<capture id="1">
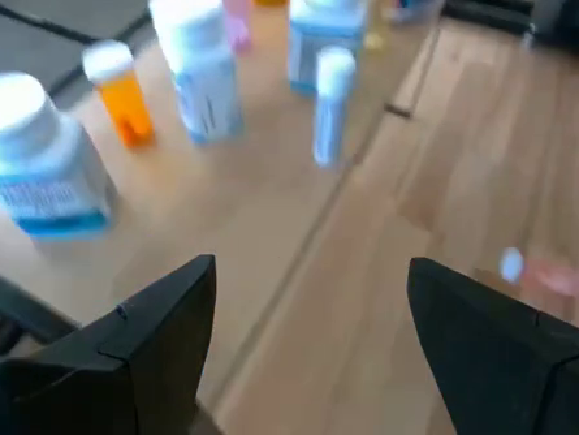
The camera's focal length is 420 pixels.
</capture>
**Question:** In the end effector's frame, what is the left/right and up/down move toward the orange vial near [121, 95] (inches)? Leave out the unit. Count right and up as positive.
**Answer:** (-4.1, 1.2)

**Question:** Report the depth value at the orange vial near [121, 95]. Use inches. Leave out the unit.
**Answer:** 9.6

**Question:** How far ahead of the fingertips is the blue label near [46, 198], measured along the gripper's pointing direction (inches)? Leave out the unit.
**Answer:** 3.7

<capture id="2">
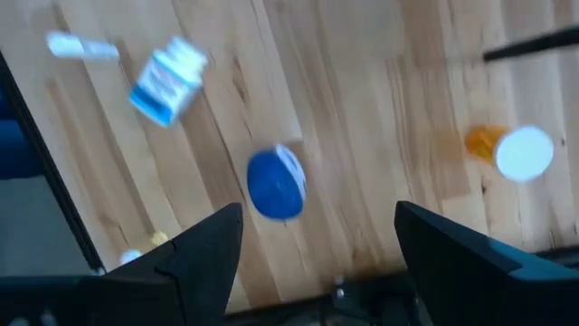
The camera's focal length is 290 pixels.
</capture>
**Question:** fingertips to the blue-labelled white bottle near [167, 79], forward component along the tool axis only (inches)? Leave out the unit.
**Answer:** 8.3

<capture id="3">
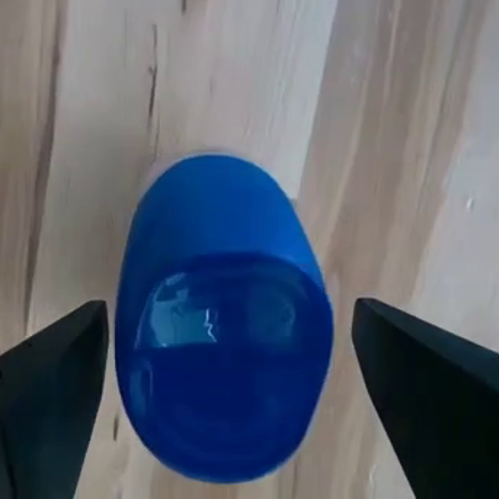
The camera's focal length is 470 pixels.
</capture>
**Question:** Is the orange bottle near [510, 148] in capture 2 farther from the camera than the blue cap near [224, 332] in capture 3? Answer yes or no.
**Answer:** Yes.

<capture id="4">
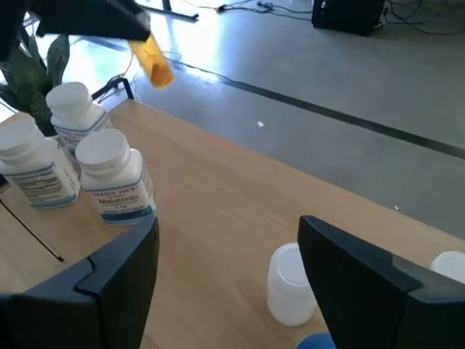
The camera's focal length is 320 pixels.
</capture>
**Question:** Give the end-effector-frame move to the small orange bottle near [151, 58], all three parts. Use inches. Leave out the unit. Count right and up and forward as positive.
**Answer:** (-2.3, 2.2, 7.7)

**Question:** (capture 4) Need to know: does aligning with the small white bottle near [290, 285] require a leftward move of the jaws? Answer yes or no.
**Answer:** No.

